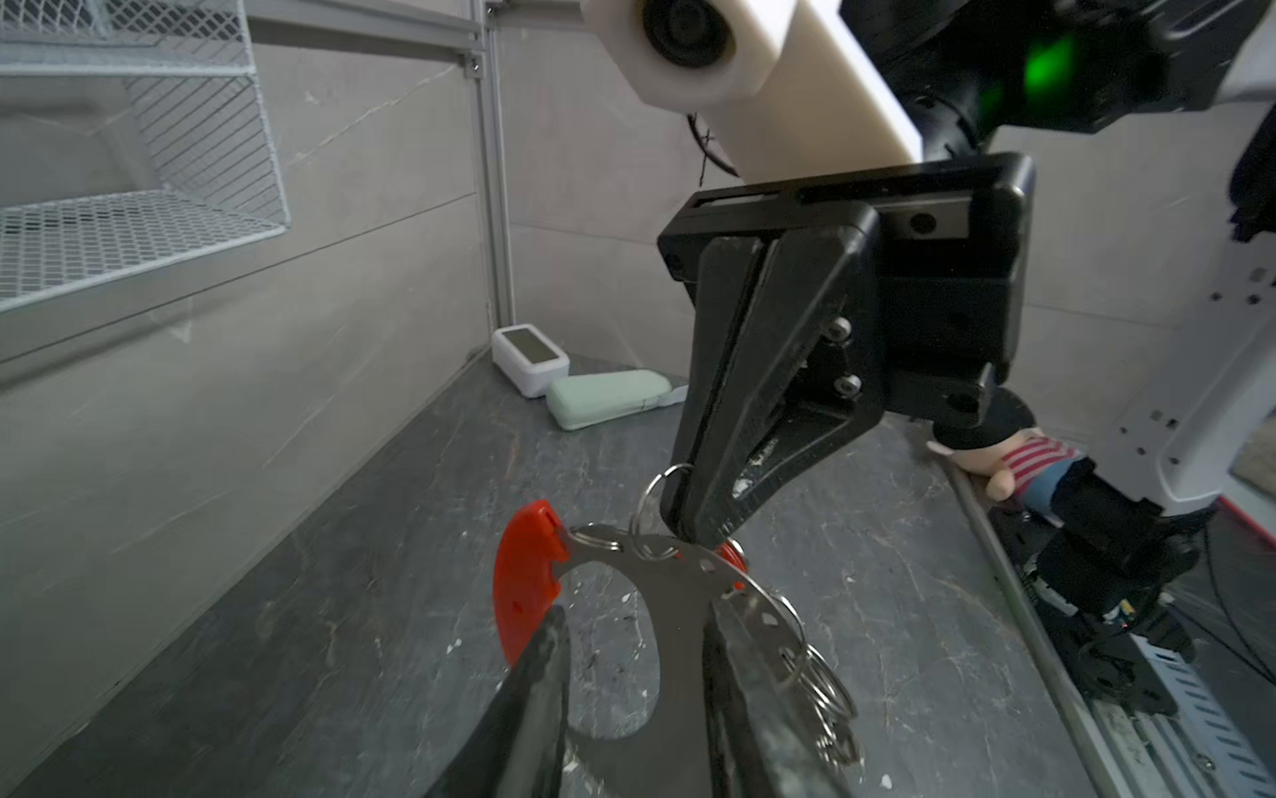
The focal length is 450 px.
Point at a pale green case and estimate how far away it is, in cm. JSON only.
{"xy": [607, 401], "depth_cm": 60.5}
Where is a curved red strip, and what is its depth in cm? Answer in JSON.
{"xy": [526, 580], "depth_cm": 15.5}
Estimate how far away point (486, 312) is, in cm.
78.2
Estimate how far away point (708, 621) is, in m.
0.090
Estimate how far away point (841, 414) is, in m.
0.135
